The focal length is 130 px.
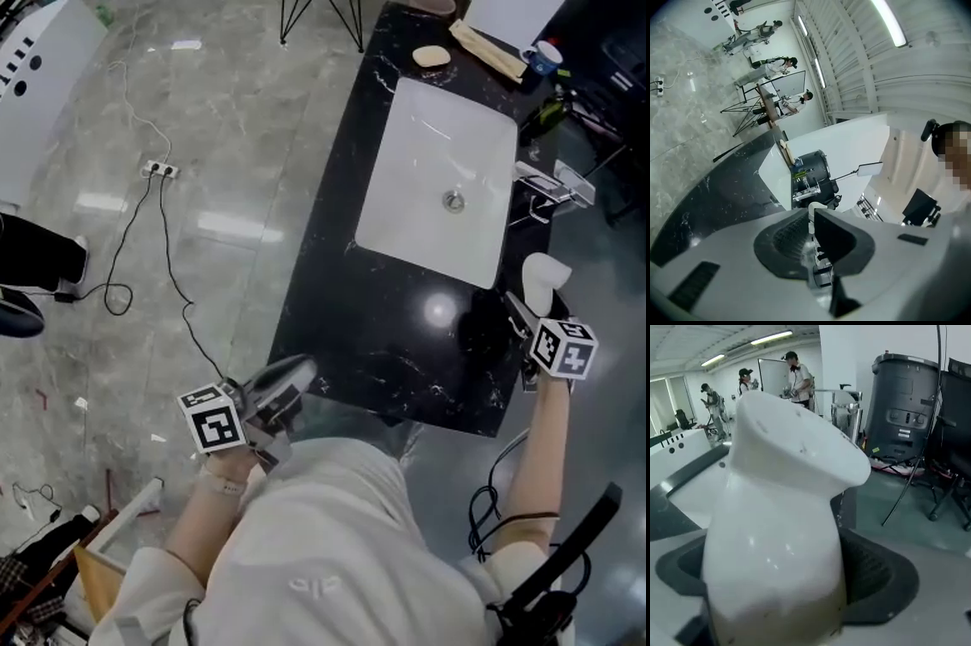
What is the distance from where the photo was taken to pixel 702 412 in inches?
157.52

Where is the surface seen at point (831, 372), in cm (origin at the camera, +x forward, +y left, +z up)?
(83.0, -22.2, 88.4)

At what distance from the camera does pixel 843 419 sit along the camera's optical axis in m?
0.20

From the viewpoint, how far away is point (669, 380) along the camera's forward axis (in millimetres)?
2094

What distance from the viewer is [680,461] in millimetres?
1581

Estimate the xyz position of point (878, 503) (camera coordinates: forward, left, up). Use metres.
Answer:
(0.995, -0.517, -0.141)

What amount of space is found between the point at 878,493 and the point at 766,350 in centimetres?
519.8

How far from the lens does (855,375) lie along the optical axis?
793mm

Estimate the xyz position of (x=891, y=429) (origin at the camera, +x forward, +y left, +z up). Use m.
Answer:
(1.051, -0.745, 0.465)

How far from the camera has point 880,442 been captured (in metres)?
1.16

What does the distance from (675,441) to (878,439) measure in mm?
3040

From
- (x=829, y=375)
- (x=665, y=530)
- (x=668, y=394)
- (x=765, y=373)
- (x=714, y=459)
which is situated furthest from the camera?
(x=668, y=394)

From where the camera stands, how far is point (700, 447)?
197.1 cm

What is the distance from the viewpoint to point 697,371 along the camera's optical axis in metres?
2.90

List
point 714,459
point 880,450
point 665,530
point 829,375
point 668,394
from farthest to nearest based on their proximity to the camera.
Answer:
point 668,394 > point 880,450 > point 829,375 > point 714,459 > point 665,530

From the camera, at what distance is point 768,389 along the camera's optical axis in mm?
2216

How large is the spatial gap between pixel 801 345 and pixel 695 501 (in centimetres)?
510.0

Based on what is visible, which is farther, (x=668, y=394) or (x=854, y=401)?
(x=668, y=394)

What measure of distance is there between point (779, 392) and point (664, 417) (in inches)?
200.39

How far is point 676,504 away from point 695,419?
266.62 inches

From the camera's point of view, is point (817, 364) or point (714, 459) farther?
point (817, 364)

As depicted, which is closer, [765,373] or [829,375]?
[829,375]

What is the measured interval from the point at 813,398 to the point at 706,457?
245.0cm
